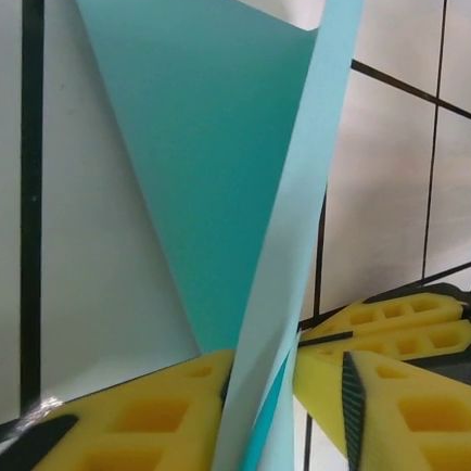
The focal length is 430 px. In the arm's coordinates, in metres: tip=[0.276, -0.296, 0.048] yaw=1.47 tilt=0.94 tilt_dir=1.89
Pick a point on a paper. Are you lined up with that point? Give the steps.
Paper: pixel (215, 167)
Spot straight below the gripper: (183, 326)
Error right in the picture ≈ 0.012 m
Error up in the picture ≈ 0.043 m
Picture right, in the arm's axes = (cos(yaw), sin(yaw)) = (cos(1.47), sin(1.47)) = (0.101, 0.995)
Picture up, in the arm's axes = (-sin(yaw), cos(yaw)) = (-0.995, 0.101)
Move = error right × picture right + error up × picture up = 0.012 × (0.101, 0.995) + 0.043 × (-0.995, 0.101) = (-0.042, 0.016) m
Target = tip + move = (0.276, -0.296) + (-0.042, 0.016) = (0.234, -0.280) m
Distance to move = √((-0.042)² + 0.016²) = 0.045 m
Lined up (within 0.02 m)? 0.045 ≥ 0.02, so no
